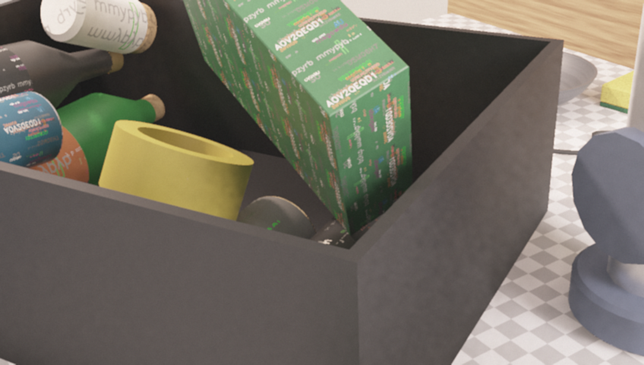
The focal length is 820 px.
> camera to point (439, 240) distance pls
That's 519 mm.
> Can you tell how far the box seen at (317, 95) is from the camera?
497 mm.
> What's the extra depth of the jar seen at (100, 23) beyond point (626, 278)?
That's about 221 mm.
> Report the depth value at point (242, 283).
The camera is 458 mm from point (242, 283).
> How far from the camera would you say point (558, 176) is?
The depth is 860 mm.
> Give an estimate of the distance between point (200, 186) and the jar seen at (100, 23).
It's about 319 mm.
